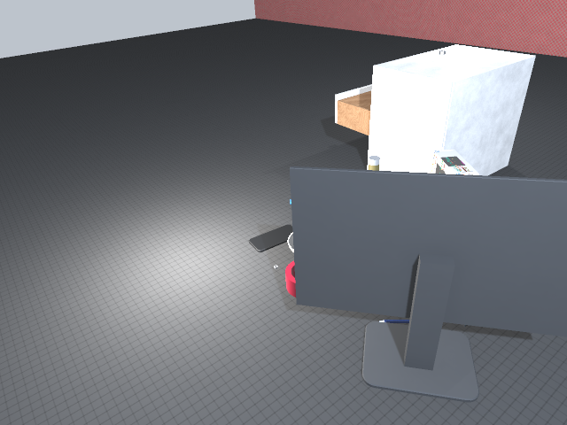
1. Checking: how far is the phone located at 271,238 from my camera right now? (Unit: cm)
125 centimetres.
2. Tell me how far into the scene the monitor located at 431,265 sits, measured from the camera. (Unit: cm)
70 centimetres.
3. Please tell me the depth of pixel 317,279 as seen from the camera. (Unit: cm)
81 centimetres.
